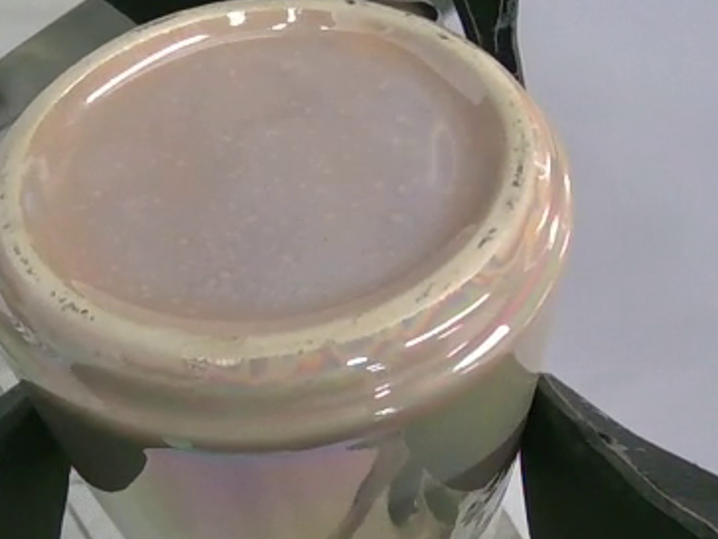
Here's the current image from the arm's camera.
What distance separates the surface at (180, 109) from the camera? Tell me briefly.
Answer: Estimated at 11.3 cm.
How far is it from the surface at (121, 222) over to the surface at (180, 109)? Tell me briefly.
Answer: About 2.3 cm apart.
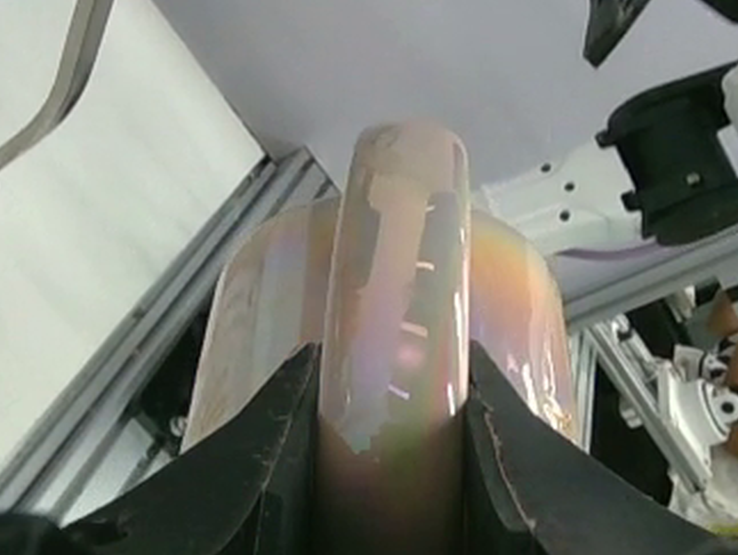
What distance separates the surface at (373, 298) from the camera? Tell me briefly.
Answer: Estimated at 11.4 cm.
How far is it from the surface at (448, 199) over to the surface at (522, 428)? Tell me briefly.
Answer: About 3.7 cm apart.
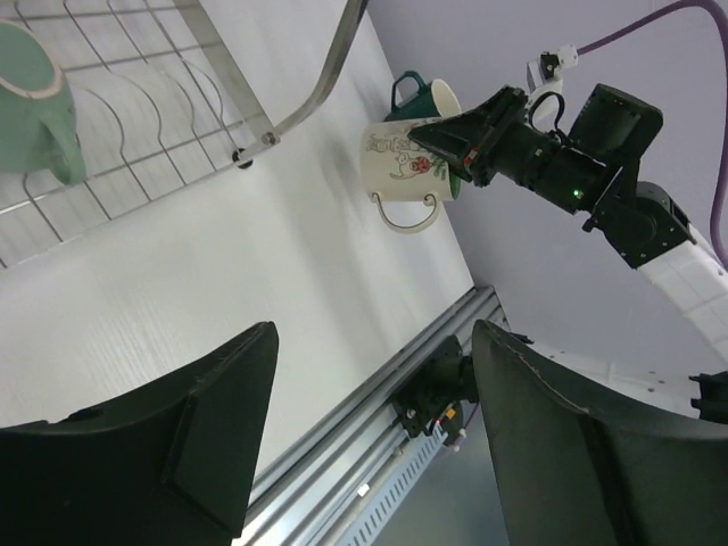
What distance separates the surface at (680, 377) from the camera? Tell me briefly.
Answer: Estimated at 49.9 cm.
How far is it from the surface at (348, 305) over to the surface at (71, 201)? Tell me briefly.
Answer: About 33.0 cm apart.
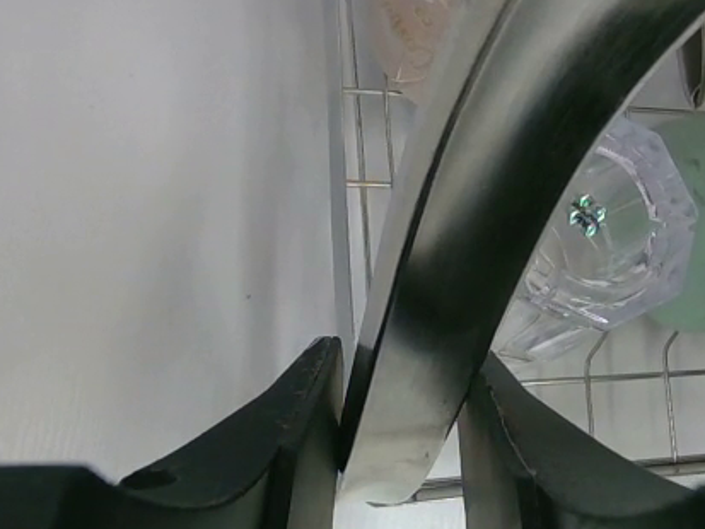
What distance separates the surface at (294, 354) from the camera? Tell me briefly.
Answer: Estimated at 29.6 cm.
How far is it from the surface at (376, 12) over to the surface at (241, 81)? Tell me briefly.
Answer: About 10.0 cm apart.
